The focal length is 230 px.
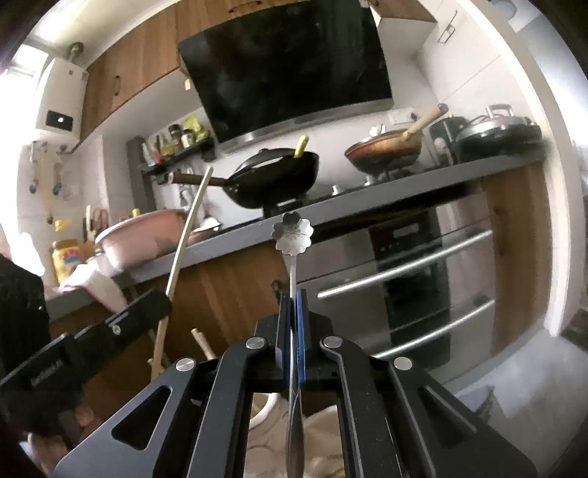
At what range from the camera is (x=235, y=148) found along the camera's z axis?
100.1 cm

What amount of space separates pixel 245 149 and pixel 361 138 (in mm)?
570

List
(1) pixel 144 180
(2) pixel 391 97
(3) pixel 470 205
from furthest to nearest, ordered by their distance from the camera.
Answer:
1. (1) pixel 144 180
2. (2) pixel 391 97
3. (3) pixel 470 205

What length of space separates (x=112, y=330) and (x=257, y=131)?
1.042 meters

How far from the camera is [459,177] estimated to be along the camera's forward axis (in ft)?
1.414

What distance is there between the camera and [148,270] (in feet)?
1.663

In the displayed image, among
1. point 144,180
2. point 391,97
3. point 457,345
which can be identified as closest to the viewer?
point 457,345

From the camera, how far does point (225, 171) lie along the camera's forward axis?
1048 mm

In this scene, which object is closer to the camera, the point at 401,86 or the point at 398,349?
the point at 398,349

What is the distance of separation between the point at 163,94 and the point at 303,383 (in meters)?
1.168

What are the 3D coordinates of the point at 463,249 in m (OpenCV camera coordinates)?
(0.410, 0.017, 0.440)

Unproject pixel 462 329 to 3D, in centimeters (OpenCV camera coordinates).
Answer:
(49.8, 25.6, 50.0)

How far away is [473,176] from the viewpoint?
427 mm

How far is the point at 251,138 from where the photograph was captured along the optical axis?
97.3 cm

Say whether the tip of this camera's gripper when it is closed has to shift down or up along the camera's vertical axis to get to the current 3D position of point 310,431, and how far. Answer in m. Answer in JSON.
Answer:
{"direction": "down", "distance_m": 0.113}

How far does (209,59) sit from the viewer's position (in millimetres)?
678

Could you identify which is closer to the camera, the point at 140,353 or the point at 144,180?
the point at 140,353

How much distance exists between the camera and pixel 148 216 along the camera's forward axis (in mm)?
476

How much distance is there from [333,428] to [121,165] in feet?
4.484

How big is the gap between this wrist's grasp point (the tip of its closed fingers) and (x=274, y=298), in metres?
0.402

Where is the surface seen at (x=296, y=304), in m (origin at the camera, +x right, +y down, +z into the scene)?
(0.001, 0.031, 0.113)

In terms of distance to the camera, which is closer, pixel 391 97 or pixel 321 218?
pixel 321 218

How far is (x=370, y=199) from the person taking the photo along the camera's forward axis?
454 millimetres

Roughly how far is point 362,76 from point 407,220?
798 mm

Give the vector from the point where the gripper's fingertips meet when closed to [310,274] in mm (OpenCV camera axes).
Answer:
(34, 35, 379)

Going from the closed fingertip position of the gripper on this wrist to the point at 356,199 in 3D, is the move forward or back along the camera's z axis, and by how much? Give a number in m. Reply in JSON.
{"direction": "forward", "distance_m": 0.326}

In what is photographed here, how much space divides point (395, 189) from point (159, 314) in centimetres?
47.6
